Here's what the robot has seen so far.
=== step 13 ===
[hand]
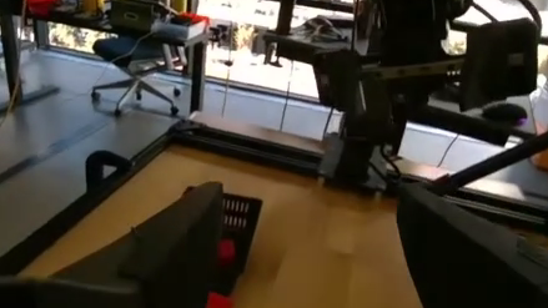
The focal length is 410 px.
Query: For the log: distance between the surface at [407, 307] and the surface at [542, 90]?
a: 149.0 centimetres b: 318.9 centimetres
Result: b
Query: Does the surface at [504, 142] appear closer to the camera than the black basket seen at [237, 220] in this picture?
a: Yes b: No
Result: b
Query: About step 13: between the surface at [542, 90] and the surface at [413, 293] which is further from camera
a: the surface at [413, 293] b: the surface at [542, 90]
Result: b
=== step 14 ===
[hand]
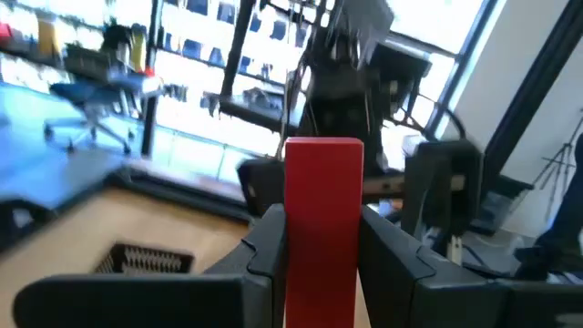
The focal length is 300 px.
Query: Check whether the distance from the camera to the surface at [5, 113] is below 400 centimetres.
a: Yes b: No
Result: a
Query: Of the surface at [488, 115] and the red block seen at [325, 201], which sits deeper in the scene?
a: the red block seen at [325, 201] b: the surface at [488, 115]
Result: b
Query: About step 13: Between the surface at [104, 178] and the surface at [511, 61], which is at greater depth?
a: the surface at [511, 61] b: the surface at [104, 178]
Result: b
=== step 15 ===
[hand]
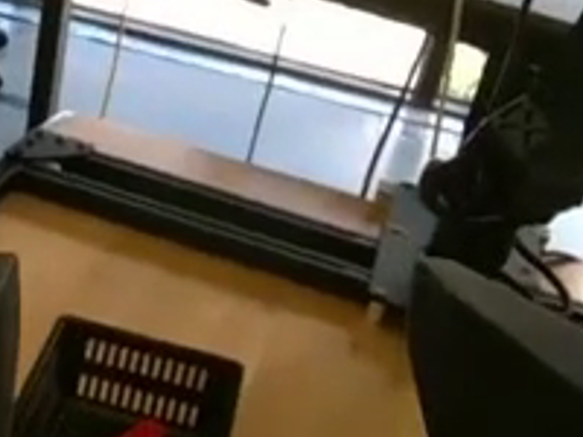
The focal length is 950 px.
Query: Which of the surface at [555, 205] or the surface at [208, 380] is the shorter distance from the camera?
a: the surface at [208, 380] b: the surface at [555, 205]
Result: a
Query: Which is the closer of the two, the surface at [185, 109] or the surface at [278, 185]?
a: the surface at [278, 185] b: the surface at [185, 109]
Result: a
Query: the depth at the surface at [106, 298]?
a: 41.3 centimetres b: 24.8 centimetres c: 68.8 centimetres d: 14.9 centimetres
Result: c
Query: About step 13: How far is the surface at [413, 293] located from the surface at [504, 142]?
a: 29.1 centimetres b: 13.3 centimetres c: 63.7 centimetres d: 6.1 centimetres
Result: c
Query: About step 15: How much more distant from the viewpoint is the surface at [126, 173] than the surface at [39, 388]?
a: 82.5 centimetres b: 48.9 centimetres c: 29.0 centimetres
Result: c
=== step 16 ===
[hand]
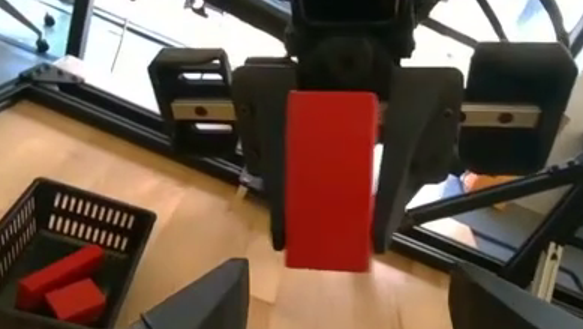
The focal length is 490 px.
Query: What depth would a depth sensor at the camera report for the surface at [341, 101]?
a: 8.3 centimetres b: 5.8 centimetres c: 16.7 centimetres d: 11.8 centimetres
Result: c
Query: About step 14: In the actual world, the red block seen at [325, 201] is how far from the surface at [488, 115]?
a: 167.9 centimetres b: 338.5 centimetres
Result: b
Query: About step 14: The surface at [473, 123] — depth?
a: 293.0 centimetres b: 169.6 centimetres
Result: a
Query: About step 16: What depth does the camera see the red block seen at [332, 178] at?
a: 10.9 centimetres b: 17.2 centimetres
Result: b
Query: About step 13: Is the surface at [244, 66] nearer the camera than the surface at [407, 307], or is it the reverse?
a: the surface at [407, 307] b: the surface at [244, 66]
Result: a
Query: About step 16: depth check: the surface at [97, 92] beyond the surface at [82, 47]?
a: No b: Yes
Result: a
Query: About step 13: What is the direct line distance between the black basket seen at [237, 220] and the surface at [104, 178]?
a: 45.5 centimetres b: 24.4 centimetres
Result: b
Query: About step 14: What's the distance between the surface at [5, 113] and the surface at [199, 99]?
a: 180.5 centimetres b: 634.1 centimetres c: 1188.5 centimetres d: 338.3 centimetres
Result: a
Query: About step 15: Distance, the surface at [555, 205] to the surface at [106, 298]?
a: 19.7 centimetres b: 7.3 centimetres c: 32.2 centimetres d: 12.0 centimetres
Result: c
